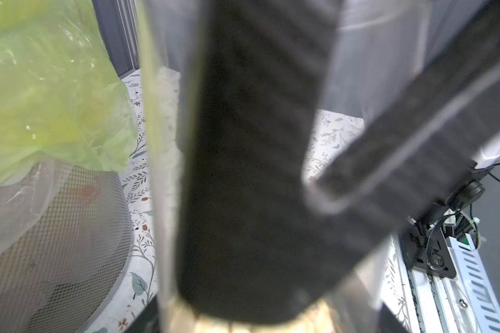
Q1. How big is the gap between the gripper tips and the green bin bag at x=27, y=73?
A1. 14.9 centimetres

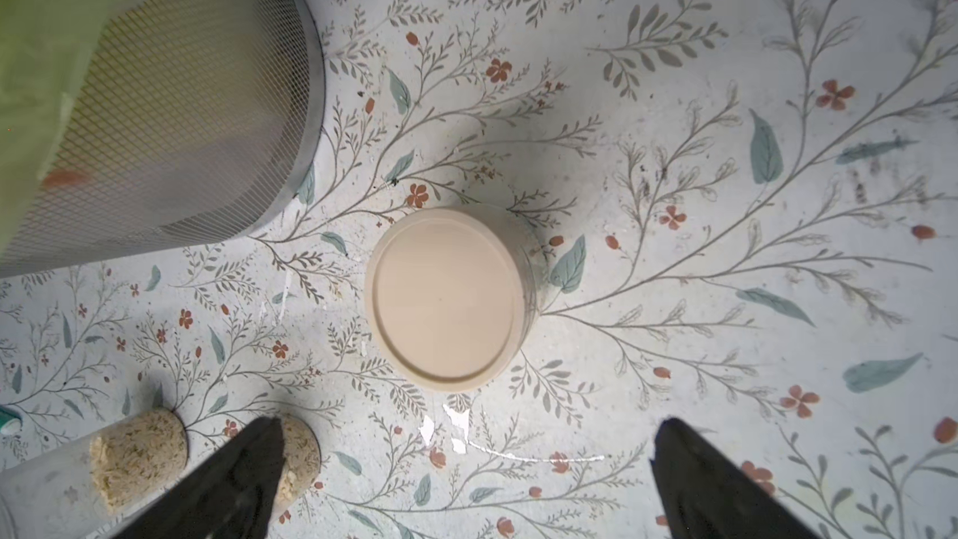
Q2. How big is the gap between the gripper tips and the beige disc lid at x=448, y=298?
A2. 8.0 centimetres

